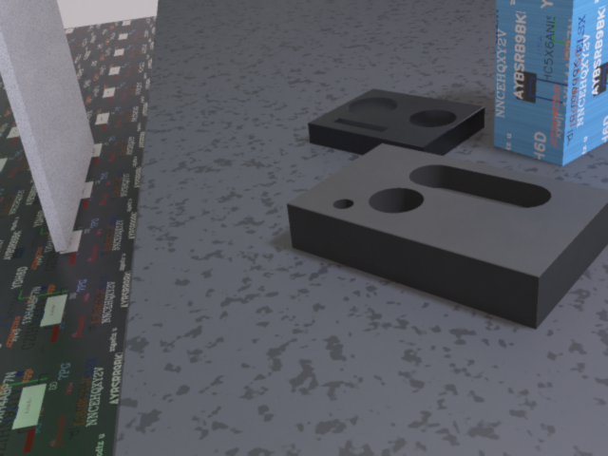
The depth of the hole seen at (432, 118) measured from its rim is 1.1 cm.
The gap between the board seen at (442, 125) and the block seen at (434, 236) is 3.7 cm.
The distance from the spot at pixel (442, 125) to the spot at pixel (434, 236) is 23.7 cm.
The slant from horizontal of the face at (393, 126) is 0 degrees.
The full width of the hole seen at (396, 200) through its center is 3.6 cm.
